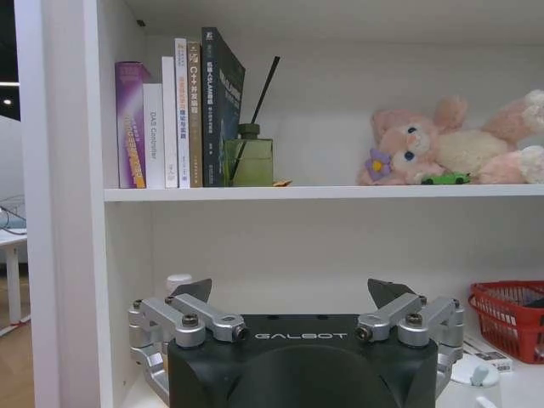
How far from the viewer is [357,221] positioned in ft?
2.490

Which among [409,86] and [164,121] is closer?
[164,121]

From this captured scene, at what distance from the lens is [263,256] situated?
74.7 cm

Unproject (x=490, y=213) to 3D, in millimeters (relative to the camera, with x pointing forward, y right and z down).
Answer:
(784, 511, 12)

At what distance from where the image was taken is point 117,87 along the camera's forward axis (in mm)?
531

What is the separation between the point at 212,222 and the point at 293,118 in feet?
0.950

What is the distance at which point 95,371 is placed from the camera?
0.738m

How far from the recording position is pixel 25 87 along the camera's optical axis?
0.680 meters

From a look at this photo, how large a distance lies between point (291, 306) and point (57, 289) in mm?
513

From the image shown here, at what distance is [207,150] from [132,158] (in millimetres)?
123

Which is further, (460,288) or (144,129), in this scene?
(460,288)

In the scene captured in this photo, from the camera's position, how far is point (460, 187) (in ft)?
1.717

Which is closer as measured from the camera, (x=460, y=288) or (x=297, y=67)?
(x=297, y=67)

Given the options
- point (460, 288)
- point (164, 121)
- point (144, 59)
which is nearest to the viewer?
point (164, 121)

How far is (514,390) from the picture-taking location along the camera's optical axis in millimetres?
557

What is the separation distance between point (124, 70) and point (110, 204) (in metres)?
0.217

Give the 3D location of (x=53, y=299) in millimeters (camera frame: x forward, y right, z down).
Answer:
(712, -472, 195)

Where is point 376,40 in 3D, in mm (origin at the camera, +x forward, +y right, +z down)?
(725, 224, -368)

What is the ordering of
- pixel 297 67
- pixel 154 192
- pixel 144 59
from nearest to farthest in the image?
pixel 154 192 → pixel 144 59 → pixel 297 67

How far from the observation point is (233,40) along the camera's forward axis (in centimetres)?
70.9

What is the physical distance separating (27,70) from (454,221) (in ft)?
3.238

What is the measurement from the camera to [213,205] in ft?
2.401

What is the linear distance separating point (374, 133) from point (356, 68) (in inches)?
5.81
